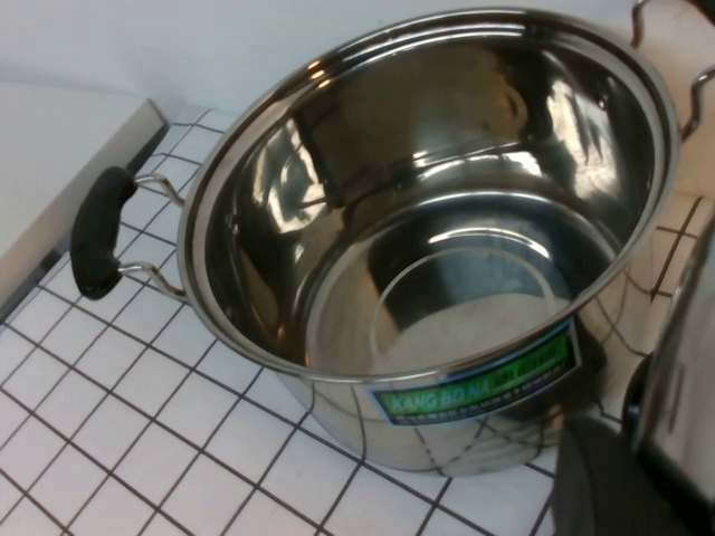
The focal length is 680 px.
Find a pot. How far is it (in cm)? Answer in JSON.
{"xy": [413, 233], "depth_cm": 46.3}
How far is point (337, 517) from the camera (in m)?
0.36
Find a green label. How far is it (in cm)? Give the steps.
Location: (475, 393)
Endpoints: (386, 416), (577, 349)
Apparent size = sqrt((577 - 386)^2 + (416 - 349)^2) = 202 px
Physical size: about 8.4 cm
Depth = focal length * physical size / apparent size = 680 * 8.4 / 202 = 28.3 cm
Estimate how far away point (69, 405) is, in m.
0.48
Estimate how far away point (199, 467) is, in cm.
41.6
